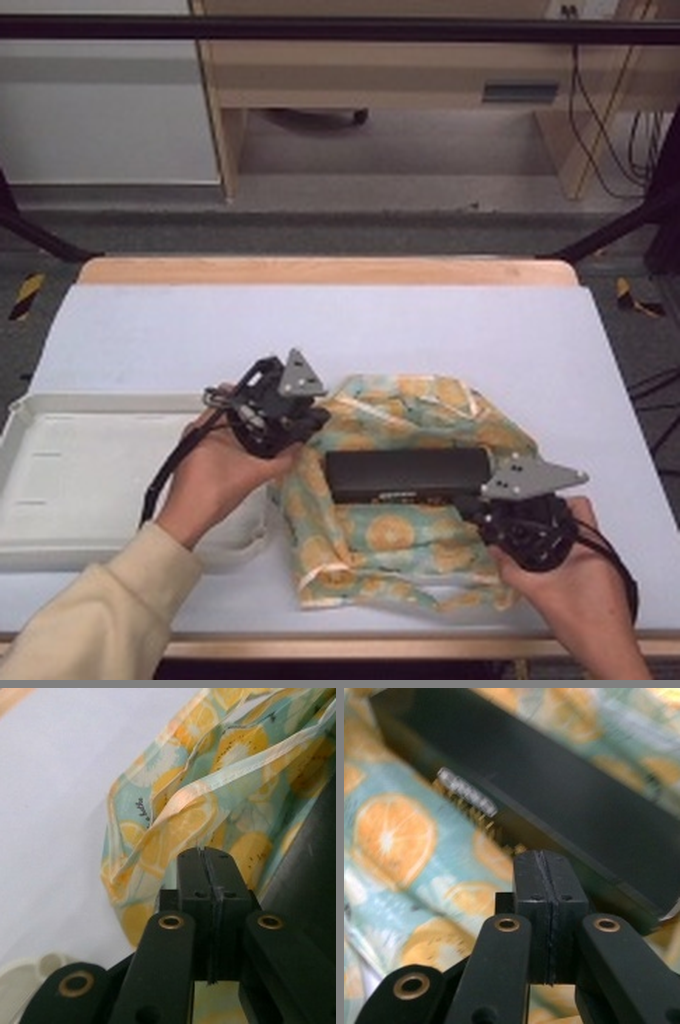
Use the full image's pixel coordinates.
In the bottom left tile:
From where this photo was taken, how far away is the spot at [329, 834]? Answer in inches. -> approximately 6.0 in
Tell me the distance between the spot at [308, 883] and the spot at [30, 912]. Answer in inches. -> approximately 7.2 in
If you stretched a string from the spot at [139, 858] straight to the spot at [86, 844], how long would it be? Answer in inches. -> approximately 3.7 in
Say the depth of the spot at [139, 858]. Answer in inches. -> approximately 6.1 in
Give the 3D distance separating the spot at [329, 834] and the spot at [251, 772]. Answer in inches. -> approximately 2.0 in
